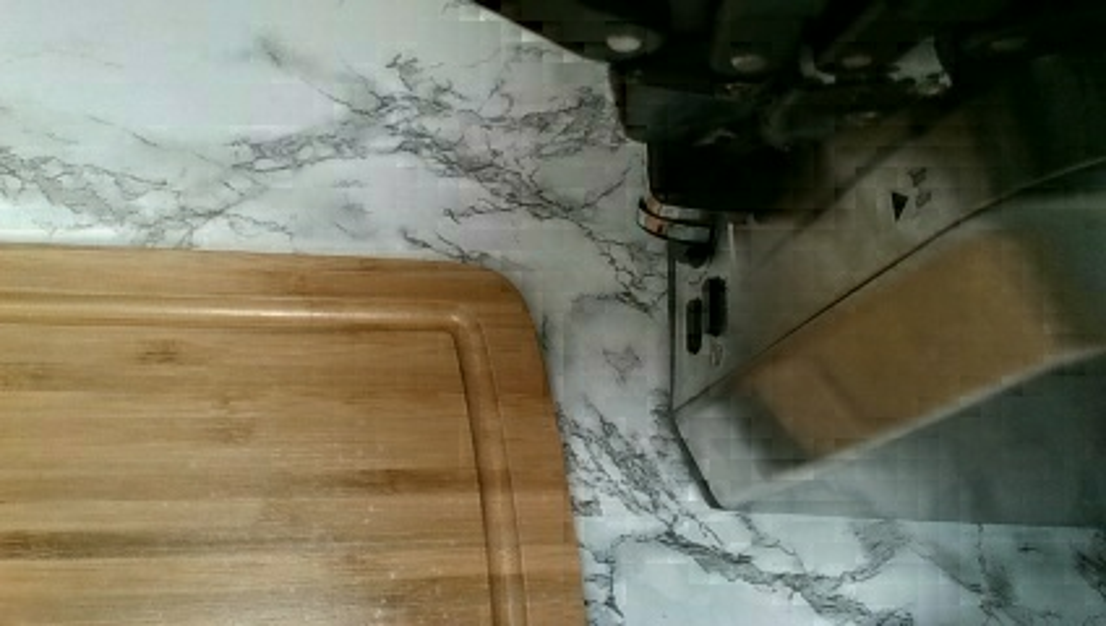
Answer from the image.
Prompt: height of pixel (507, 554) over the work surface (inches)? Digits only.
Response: 0.8

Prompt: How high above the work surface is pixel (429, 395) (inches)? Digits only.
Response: 0.7

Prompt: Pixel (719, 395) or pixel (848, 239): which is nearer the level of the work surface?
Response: pixel (719, 395)

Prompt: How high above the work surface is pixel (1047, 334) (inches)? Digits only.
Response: 6.1

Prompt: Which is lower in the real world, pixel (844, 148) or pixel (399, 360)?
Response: pixel (399, 360)

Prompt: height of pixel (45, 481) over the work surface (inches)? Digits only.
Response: 0.8

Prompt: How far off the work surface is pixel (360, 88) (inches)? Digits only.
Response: 0.0

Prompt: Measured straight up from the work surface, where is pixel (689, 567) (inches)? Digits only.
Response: 0.0

